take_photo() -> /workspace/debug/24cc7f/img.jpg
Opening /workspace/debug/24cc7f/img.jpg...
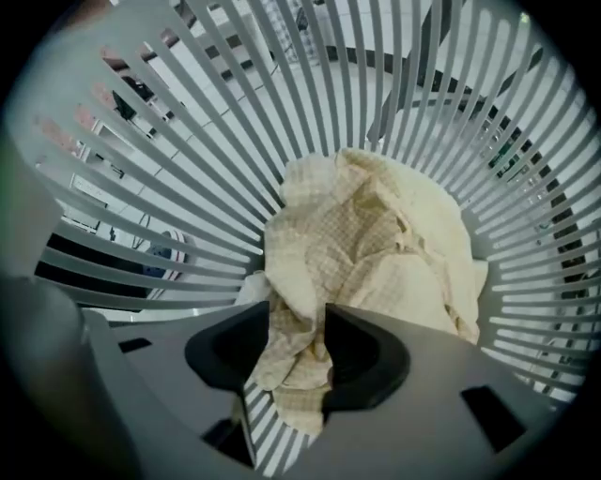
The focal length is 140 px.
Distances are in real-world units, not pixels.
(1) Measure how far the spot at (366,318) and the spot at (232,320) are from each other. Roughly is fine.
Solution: 7 cm
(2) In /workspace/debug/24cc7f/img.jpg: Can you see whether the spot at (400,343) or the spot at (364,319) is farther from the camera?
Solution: the spot at (364,319)
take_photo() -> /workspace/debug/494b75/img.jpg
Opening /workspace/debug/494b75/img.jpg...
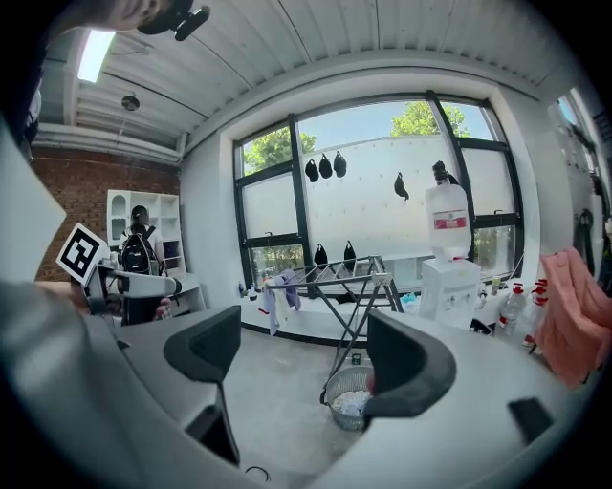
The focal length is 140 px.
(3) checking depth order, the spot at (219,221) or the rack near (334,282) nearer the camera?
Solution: the rack near (334,282)
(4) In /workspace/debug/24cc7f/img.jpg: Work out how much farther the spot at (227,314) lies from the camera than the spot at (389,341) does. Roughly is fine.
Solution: 2 cm
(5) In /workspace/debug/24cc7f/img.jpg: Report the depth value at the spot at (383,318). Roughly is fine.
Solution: 7 cm
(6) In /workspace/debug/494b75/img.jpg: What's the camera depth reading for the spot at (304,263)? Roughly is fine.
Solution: 153 cm
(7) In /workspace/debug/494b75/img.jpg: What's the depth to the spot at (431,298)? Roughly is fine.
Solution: 69 cm
